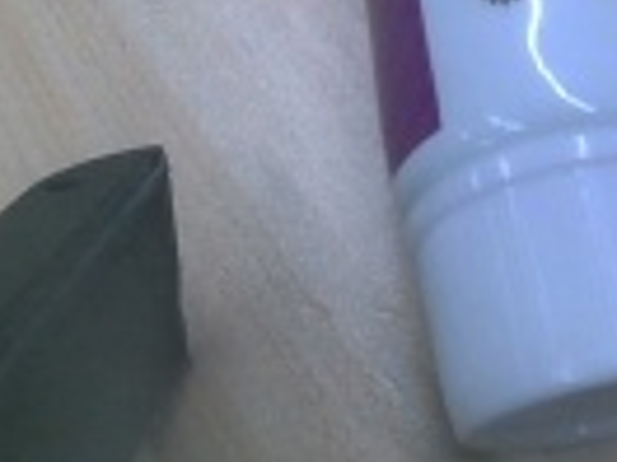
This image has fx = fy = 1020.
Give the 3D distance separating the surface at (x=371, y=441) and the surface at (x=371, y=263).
Around 1.9 cm.
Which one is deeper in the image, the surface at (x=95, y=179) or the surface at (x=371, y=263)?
My answer is the surface at (x=371, y=263).
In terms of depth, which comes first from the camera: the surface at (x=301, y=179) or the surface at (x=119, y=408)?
Pretty sure it's the surface at (x=119, y=408).
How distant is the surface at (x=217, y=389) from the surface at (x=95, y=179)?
It's about 3.0 cm.
